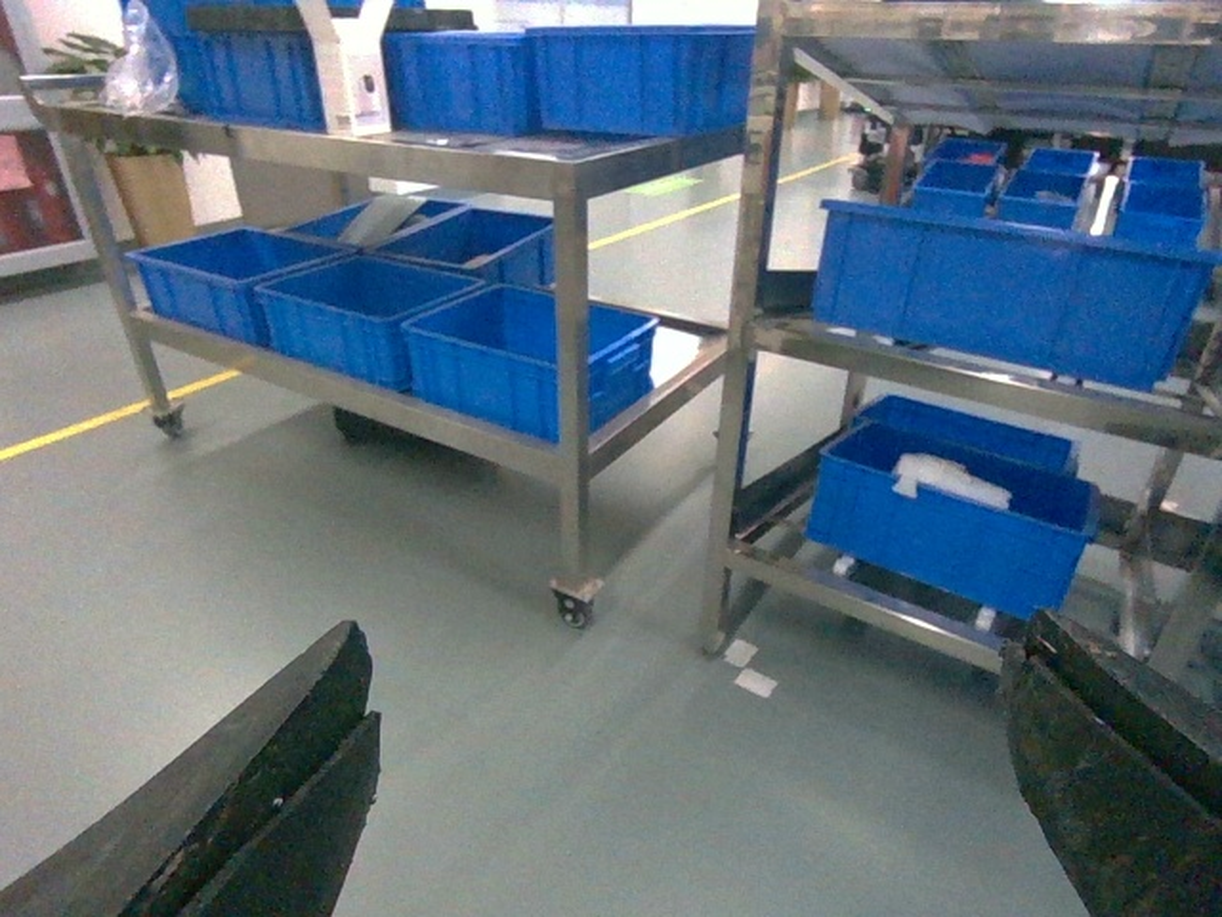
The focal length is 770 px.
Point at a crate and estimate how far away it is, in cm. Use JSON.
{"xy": [1003, 558], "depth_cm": 121.3}
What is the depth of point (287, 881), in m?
0.081
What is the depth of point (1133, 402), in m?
0.920
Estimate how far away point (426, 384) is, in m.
1.576
